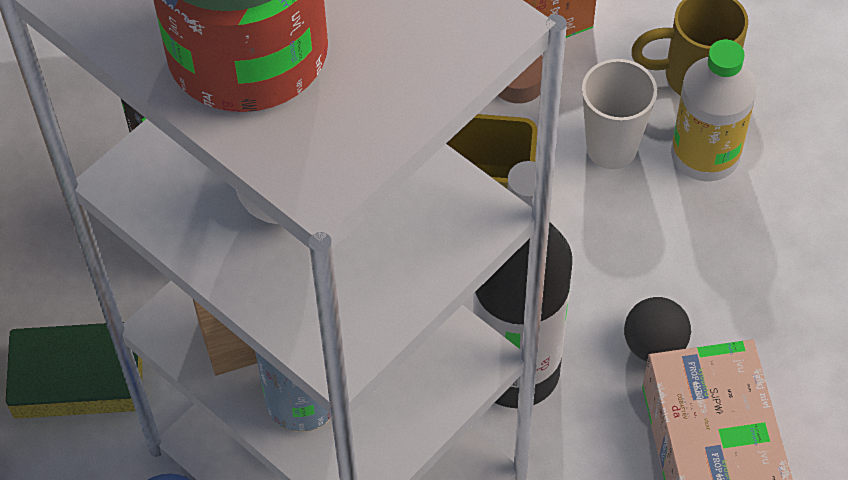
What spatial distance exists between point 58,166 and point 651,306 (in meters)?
0.582

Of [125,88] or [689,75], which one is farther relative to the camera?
[689,75]

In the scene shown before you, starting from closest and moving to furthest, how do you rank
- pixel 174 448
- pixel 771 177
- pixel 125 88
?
1. pixel 125 88
2. pixel 174 448
3. pixel 771 177

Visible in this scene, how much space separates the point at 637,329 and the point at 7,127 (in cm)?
61.9

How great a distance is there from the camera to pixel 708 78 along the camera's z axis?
1577 millimetres

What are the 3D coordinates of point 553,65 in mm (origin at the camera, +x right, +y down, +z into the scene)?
(72, -97, 1028)

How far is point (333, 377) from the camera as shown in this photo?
1.054 metres

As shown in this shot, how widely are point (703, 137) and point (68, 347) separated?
1.900 feet

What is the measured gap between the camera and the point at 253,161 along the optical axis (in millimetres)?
961

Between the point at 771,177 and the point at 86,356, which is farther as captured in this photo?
the point at 771,177

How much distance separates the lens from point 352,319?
1138mm

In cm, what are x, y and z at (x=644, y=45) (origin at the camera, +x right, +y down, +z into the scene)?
(20.1, -17.8, 168.3)

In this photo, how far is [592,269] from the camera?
1631 mm

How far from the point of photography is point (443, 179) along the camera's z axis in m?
1.189

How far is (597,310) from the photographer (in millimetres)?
1610

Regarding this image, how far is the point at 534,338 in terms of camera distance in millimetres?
1309

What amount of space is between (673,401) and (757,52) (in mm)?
417
